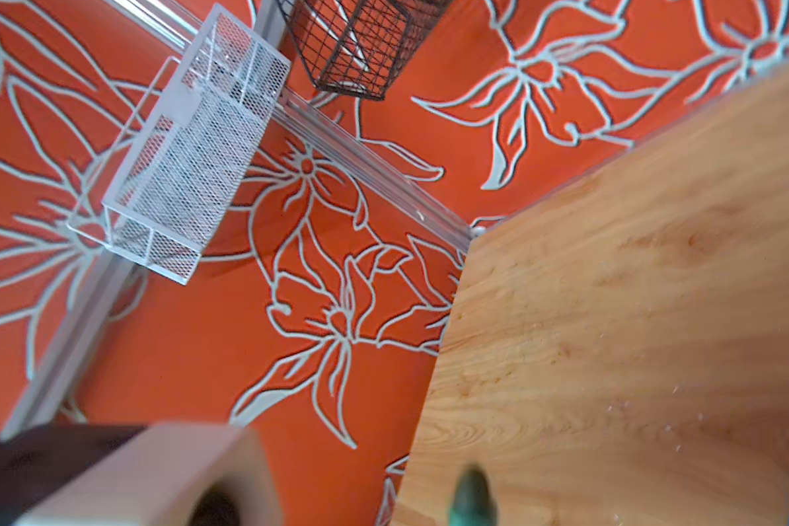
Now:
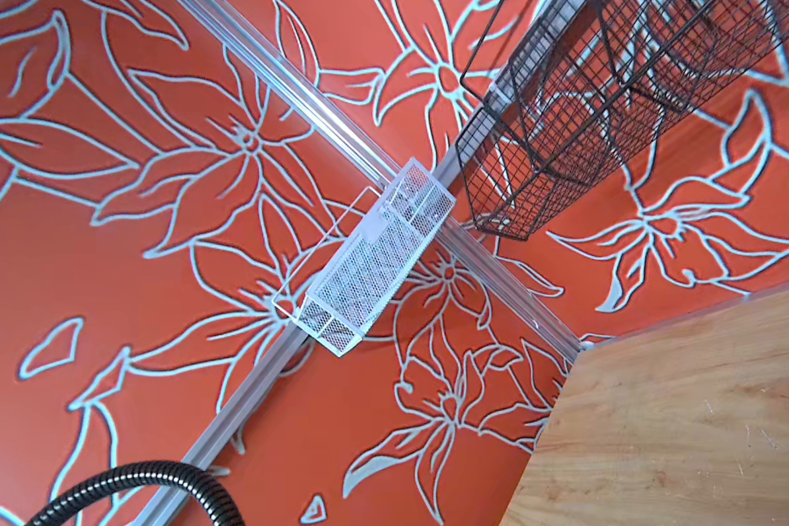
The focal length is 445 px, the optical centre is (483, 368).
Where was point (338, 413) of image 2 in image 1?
[201, 352]
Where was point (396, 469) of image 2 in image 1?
[289, 401]
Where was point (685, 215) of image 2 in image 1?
[560, 54]
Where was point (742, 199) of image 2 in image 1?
[618, 25]
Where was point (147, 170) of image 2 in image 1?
out of view
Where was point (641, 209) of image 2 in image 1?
[512, 53]
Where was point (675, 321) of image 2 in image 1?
[563, 186]
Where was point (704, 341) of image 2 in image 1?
[594, 201]
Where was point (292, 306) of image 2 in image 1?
[102, 230]
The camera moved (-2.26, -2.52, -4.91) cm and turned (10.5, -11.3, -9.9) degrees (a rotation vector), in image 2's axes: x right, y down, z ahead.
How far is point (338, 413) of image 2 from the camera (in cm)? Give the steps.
Match in image 1: (201, 352)
Lens distortion: small
With the camera's turn undone = (201, 352) rotated by (-10.5, 11.3, 9.9) degrees = (311, 395)
Shift in x = 311 - 338 = -27 px
Pixels from centre = 311 - 483 = -172 px
Depth = (focal length * move right - pixels from centre * move ahead) / shift = (445 * (-2.26) - (-172) * (-4.91)) / (-27) = (-1005.7 - 844.52) / (-27) = -1850.22 / (-27) = 68.5 cm
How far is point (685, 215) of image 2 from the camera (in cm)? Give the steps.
Match in image 1: (560, 54)
Lens distortion: small, but non-square pixels can throw off triangulation
Depth by eye: about 56.3 cm
